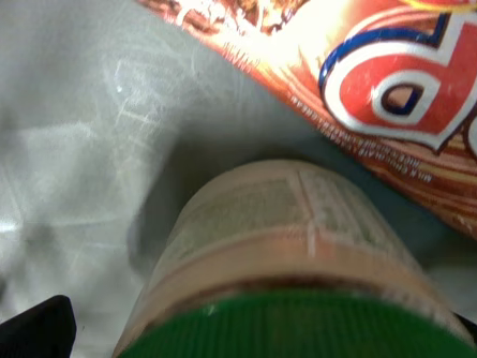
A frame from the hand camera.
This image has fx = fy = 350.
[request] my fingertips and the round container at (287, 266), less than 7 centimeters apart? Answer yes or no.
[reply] Yes
